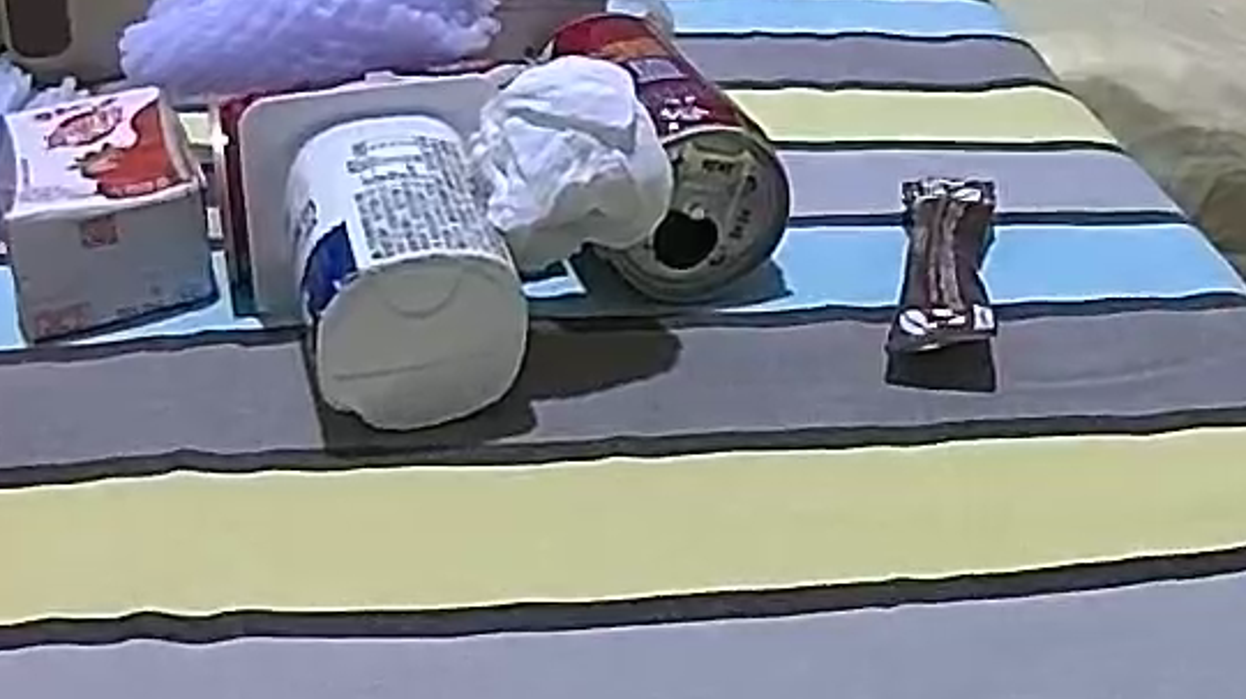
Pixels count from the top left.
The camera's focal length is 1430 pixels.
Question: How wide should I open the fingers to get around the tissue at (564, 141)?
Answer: To fit around the tissue at (564, 141), the fingers should spread 3.9 cm.

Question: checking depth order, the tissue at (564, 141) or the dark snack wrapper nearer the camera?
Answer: The tissue at (564, 141) and the dark snack wrapper differ in depth, and the closer of them is the tissue.

